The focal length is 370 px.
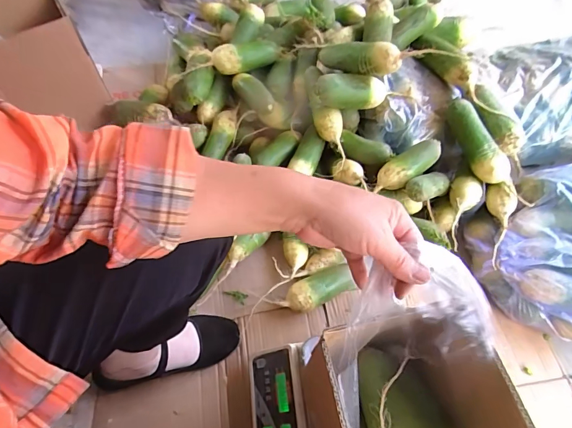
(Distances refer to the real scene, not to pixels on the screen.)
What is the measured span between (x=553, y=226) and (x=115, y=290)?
759 mm

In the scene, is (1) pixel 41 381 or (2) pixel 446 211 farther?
(2) pixel 446 211

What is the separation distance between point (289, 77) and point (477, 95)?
0.41 metres

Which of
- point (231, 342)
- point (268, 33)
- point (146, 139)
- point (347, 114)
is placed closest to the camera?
point (146, 139)

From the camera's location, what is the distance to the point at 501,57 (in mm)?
932

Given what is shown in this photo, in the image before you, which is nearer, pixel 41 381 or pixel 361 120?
pixel 41 381

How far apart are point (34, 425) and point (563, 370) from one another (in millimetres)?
832

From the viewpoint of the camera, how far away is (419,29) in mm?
879

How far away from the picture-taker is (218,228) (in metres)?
0.31

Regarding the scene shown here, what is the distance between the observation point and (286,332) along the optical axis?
2.245 feet

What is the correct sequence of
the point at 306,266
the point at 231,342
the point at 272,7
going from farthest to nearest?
the point at 272,7 > the point at 306,266 > the point at 231,342

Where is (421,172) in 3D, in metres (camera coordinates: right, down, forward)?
(0.271, -0.082, 0.746)

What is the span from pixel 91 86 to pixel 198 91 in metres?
0.26

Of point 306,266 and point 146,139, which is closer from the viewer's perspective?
point 146,139

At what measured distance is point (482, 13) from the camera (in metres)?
1.43

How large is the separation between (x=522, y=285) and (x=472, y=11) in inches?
47.74

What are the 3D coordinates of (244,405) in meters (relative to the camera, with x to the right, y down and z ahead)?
(-0.072, 0.331, 0.643)

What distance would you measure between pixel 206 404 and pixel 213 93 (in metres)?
0.65

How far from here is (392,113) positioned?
80.9cm

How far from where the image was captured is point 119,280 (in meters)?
0.35

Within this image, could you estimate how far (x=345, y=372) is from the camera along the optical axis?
343mm

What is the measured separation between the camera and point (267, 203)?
29.9cm

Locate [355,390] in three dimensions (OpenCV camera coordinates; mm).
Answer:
(64, 162, 343)
